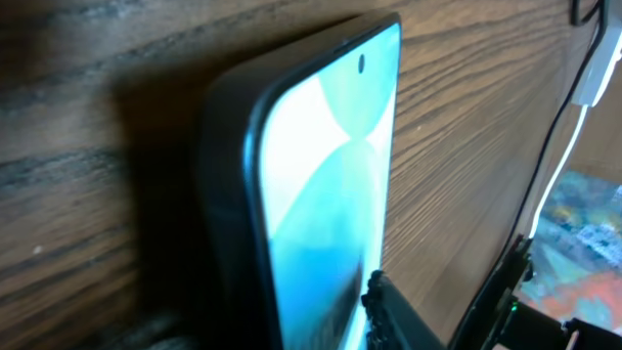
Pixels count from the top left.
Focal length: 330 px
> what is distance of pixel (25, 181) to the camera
About 4.7 centimeters from the camera.
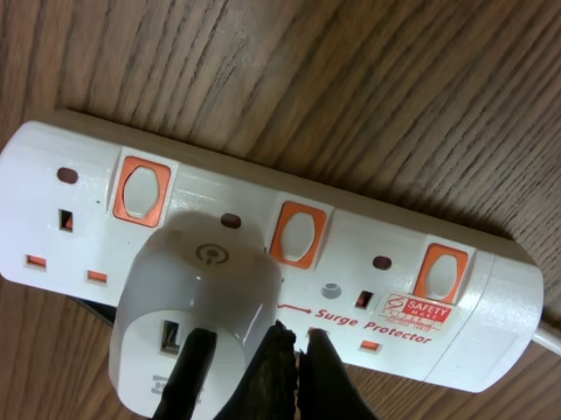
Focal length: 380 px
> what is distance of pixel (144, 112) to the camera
About 13.9 centimeters from the camera.
